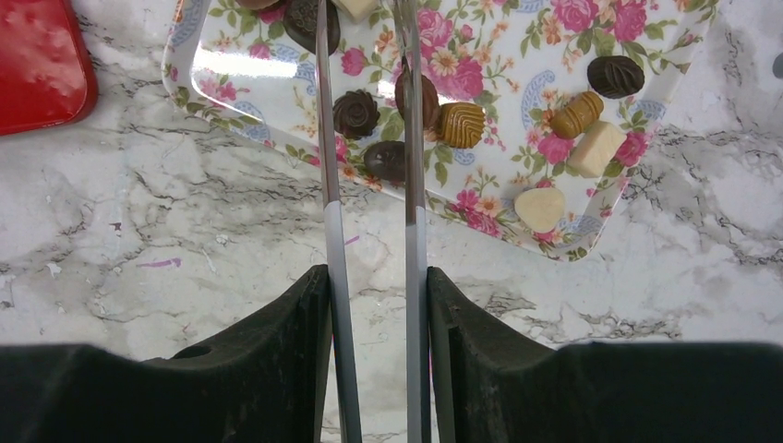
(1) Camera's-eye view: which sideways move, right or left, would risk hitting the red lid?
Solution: left
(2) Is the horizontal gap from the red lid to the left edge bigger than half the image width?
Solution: no
